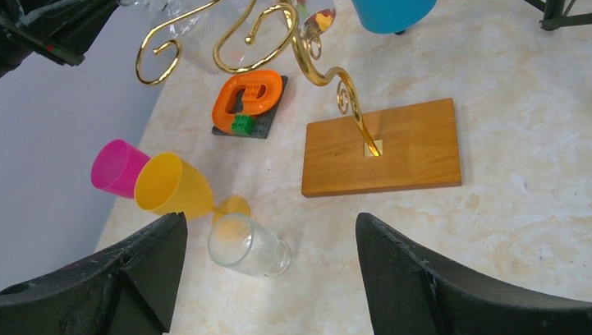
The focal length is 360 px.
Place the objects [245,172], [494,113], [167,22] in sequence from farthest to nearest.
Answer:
1. [245,172]
2. [494,113]
3. [167,22]

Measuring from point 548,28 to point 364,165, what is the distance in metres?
0.288

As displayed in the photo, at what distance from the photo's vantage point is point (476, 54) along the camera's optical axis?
1.685 ft

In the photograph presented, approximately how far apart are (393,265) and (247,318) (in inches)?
17.69

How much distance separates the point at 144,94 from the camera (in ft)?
2.822

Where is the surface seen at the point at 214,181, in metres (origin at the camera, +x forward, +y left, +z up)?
(0.637, 0.148, -0.026)

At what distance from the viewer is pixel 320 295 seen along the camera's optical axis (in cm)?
46.7

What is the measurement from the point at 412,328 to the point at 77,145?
0.806 meters

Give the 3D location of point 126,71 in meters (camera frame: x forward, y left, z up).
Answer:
(0.813, 0.400, 0.225)

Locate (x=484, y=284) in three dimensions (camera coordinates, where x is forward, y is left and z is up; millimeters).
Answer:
(79, -41, -26)

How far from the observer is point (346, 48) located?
2.059ft

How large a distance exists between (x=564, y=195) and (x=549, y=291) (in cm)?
10.7

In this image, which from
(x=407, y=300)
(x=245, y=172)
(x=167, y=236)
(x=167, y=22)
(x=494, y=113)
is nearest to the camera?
(x=407, y=300)

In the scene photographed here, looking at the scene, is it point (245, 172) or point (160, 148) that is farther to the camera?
point (160, 148)

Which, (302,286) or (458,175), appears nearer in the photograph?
(458,175)

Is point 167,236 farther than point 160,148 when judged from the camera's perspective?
No

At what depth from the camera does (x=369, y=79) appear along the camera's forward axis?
0.579 m

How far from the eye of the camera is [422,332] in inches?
3.30

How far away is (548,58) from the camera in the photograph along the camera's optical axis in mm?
467

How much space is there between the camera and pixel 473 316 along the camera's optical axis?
63 millimetres

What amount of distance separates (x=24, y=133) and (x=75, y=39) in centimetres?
48.9

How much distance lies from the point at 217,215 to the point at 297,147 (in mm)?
178

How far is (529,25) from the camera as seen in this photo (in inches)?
19.58
